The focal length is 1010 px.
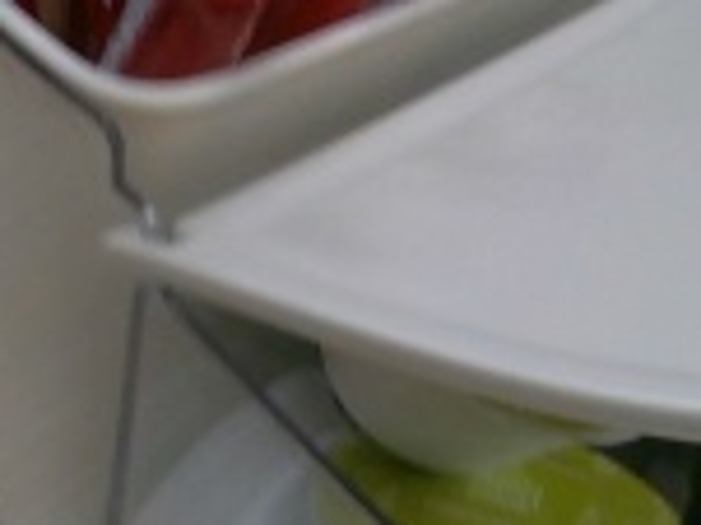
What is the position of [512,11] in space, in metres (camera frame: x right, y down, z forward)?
(0.024, -0.038, 0.160)

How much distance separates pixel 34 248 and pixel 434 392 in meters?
0.058

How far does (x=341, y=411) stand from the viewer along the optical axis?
15.3 centimetres

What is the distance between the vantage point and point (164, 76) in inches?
5.01

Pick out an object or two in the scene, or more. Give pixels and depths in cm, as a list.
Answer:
- container [20,239]: 13.9 cm

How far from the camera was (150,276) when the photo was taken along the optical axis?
0.114m

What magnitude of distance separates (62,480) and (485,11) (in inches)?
4.01

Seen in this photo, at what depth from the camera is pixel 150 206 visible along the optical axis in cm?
11.4

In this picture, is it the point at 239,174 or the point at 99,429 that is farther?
the point at 99,429

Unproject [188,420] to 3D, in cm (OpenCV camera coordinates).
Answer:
(-2.4, 2.3, 14.6)

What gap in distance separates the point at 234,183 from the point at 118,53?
0.99 inches

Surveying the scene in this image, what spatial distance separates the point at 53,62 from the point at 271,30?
1.30 inches

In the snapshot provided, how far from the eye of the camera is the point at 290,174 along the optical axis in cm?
13.2

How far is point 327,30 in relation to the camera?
13.5 centimetres

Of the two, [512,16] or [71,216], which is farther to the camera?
[512,16]

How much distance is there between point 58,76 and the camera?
11.1 centimetres

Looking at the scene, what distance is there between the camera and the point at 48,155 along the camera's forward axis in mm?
122
